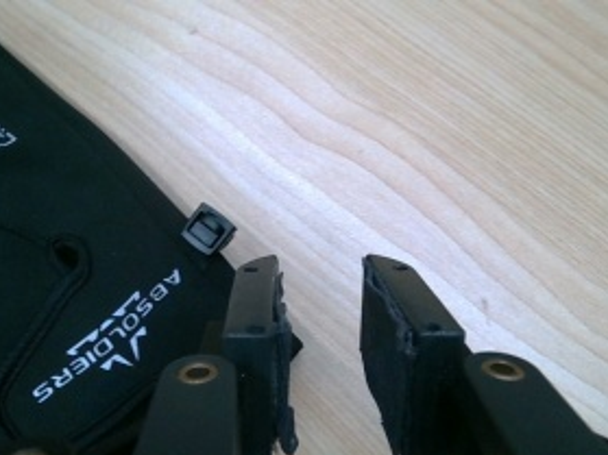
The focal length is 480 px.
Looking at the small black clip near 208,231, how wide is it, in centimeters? ~1.4 cm
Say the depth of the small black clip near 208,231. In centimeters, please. ~15.0 cm
